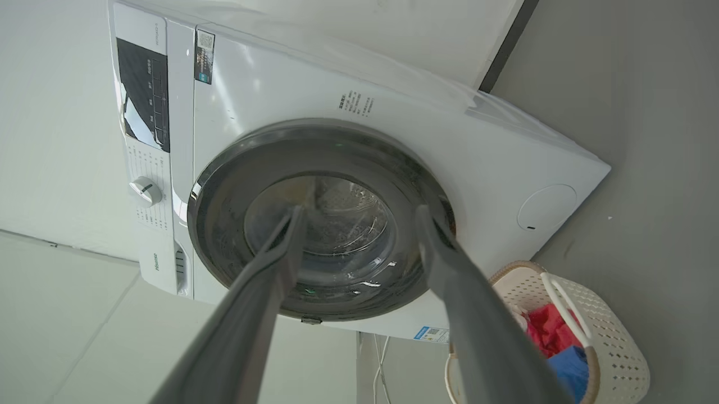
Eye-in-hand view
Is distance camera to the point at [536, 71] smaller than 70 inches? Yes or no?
yes

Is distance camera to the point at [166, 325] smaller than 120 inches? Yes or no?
yes

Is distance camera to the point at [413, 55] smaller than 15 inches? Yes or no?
no

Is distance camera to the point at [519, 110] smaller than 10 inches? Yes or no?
no

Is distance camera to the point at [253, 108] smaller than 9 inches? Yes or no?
no

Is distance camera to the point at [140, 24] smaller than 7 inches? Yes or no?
no

